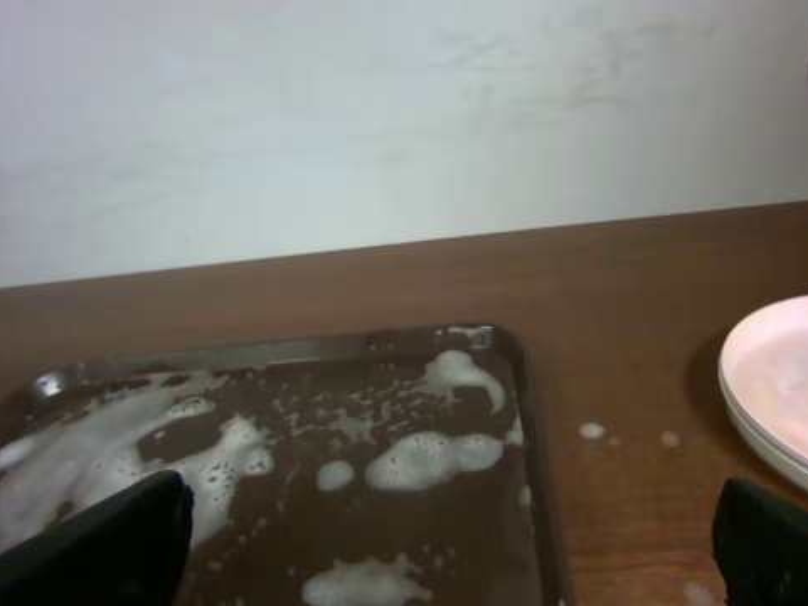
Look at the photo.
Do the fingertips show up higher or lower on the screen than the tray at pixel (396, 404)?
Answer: Lower.
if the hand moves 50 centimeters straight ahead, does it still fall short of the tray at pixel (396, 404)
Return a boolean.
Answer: False
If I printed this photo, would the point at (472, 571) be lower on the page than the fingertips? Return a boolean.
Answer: True.
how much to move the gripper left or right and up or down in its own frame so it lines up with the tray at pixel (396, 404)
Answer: 38 millimeters left, 149 millimeters down.
